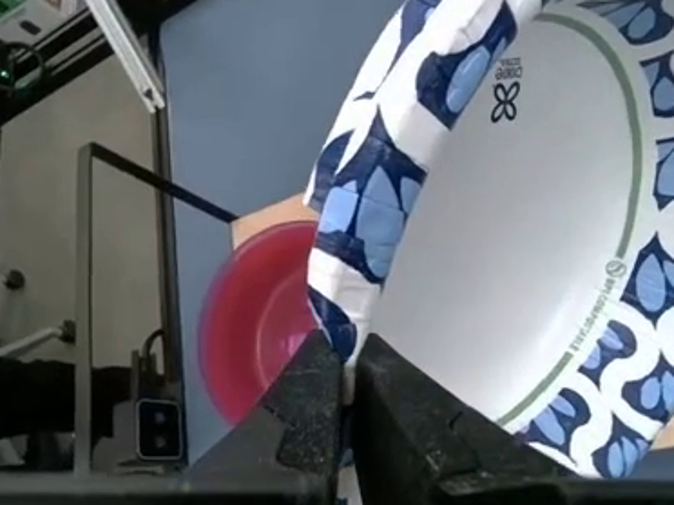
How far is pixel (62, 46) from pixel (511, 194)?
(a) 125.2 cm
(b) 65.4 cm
(b) 65.4 cm
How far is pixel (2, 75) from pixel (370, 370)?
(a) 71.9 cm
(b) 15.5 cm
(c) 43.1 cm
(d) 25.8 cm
(a) 71.9 cm
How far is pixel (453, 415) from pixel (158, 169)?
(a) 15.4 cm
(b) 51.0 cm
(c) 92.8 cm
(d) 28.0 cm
(b) 51.0 cm
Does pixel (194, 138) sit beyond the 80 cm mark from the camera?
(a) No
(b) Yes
(a) No
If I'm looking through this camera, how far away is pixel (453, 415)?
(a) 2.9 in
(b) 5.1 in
(a) 2.9 in
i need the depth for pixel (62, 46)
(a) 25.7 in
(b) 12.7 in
(a) 25.7 in
